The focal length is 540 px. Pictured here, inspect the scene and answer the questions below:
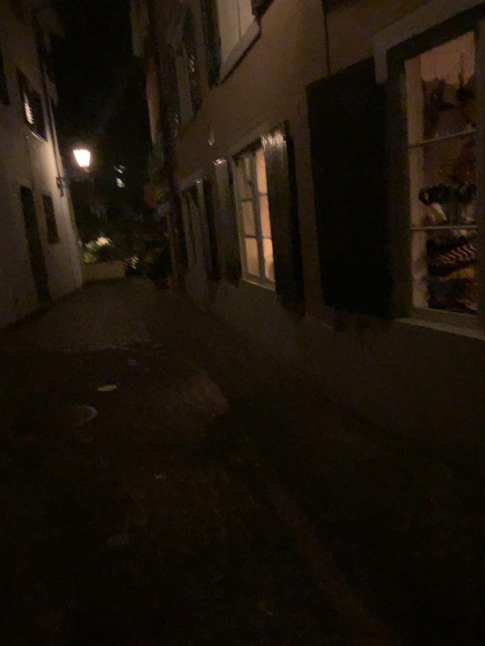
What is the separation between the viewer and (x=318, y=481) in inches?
120

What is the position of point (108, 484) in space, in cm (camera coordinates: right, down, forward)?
(-83, 105, 335)

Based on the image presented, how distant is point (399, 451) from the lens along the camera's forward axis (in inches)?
128

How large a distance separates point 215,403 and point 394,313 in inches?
75.2

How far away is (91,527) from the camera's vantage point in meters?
2.90

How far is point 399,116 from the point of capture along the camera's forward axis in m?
3.12

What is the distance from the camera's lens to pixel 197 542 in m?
2.63

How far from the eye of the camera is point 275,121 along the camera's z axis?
453 centimetres

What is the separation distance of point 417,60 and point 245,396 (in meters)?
2.88

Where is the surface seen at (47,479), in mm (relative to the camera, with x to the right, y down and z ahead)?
(-1270, 1075, 3541)

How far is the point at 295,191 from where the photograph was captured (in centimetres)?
435

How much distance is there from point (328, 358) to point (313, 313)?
1.25 ft

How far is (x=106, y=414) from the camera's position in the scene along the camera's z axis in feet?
15.4

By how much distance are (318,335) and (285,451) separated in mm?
1162

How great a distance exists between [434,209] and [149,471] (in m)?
2.39

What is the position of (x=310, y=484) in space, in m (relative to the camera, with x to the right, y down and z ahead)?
(0.39, 0.95, 3.04)

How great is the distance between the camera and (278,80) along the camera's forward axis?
4406 millimetres

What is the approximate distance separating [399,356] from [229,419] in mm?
1507
